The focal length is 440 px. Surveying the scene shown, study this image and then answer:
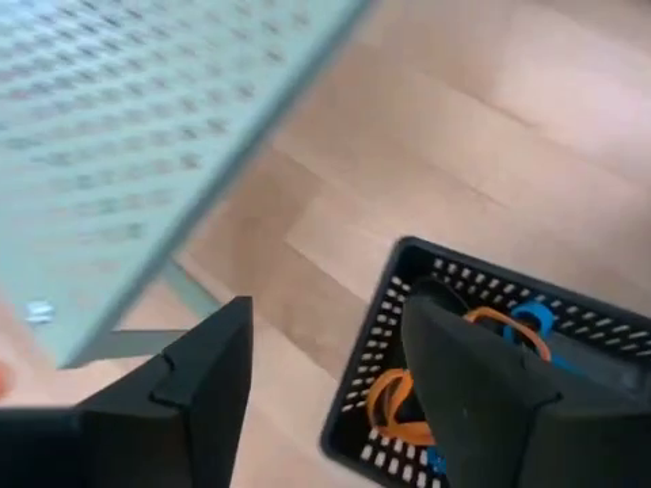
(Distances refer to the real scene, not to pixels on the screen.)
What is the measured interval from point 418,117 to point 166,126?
0.573 feet

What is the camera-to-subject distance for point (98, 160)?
0.163 meters

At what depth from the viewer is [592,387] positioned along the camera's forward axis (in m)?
0.067

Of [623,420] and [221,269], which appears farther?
[221,269]

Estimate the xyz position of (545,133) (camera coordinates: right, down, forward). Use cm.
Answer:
(12.8, -6.5, 26.6)

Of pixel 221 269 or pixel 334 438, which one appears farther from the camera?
pixel 221 269

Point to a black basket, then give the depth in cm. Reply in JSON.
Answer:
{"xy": [593, 355], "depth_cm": 23.9}

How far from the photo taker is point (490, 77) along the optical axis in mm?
278

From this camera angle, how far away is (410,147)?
28.1cm

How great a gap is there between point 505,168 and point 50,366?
336 mm

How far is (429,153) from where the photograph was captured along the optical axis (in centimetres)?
27.8

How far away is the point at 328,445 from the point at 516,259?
0.478 ft

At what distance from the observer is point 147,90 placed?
16.4 centimetres

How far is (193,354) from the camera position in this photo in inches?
2.82

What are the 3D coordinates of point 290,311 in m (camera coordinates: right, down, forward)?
(-0.022, 0.042, 0.278)

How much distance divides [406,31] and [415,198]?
0.114 metres

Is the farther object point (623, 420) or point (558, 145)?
point (558, 145)

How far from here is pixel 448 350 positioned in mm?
84
